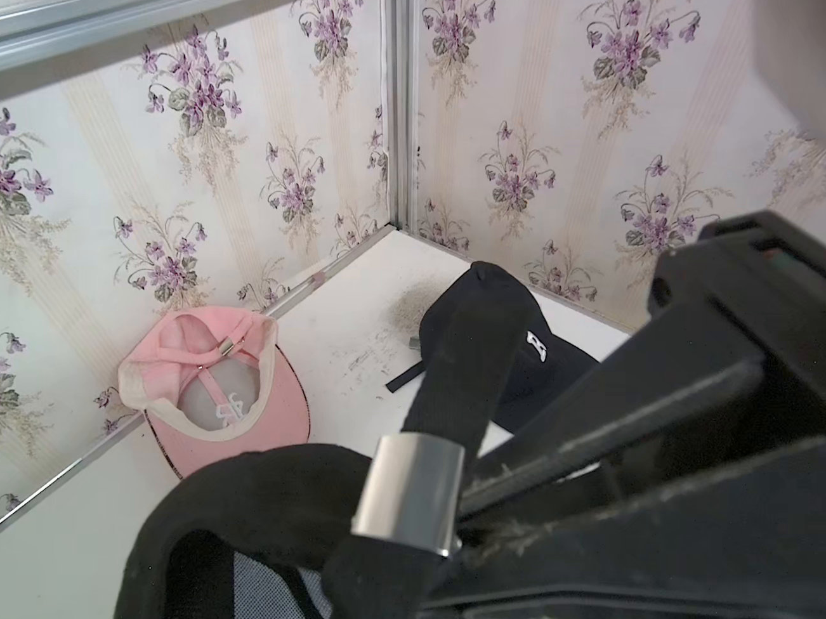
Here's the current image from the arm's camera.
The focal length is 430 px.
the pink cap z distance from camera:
21.4 in
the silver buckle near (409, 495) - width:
0.7 in
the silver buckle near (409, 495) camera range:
3.1 in
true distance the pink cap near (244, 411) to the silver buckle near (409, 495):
19.7 in
